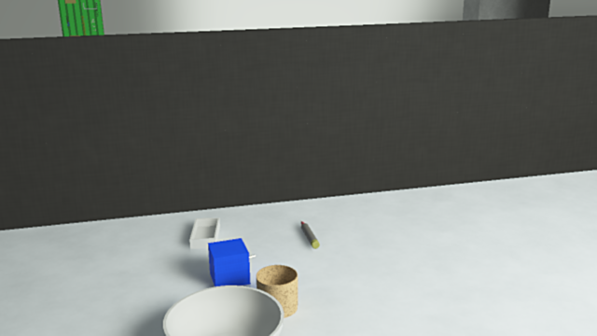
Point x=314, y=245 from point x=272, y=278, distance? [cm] 14.0 centimeters.
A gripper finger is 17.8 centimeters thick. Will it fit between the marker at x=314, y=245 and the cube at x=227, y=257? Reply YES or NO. NO.
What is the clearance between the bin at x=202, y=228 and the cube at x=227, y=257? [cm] 7.1 centimeters.
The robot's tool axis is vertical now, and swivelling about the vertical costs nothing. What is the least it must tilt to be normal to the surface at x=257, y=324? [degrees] 39 deg.
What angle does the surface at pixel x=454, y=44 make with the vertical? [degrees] 0 deg.
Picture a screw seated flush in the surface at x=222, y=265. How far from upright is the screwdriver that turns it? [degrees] 90 deg.
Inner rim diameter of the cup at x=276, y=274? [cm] 4.7 centimeters.
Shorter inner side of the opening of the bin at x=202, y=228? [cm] 3.3 centimeters.
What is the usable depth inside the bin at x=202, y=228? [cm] 1.3 centimeters.
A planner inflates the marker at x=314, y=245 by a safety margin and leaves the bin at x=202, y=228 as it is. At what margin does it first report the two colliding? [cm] 12.6 centimeters.
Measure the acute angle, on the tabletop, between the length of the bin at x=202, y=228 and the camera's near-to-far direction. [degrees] 2 deg.
